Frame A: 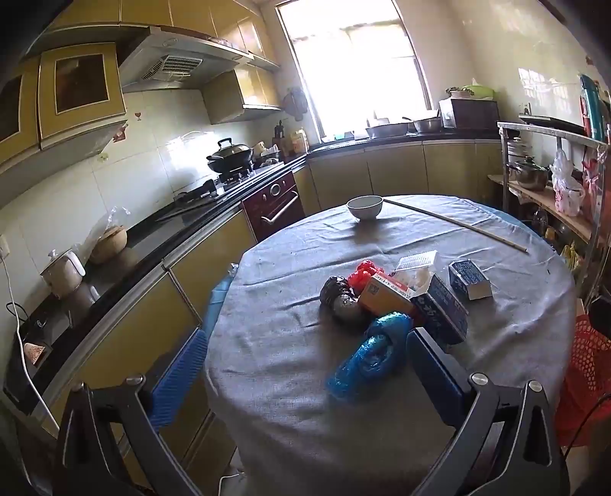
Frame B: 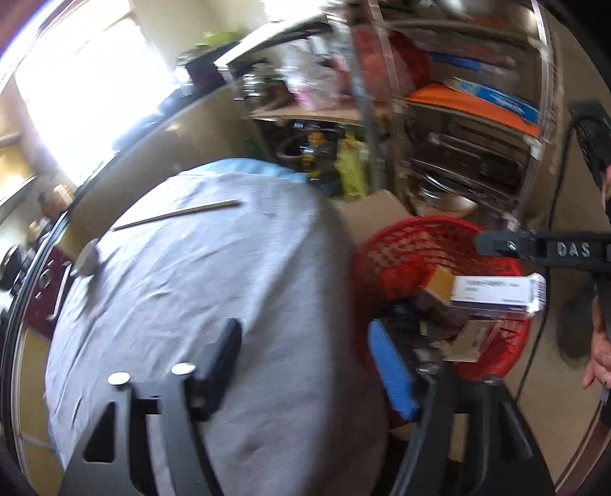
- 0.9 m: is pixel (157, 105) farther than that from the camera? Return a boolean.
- True
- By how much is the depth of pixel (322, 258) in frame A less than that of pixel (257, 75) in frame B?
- 0.379 m
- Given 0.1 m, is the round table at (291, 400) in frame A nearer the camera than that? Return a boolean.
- False
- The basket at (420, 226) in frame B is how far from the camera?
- 0.299 m
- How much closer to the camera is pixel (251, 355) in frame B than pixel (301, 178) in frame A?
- 1.305 m
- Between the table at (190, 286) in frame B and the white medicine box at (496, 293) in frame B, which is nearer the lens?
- The white medicine box
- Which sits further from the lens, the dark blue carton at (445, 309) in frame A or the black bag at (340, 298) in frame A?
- The black bag
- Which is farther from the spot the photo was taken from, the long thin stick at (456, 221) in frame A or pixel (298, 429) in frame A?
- The long thin stick at (456, 221) in frame A
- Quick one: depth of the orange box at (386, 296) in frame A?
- 0.319 m
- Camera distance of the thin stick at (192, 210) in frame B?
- 0.399 m
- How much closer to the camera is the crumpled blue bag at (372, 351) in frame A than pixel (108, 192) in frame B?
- 0.803 m
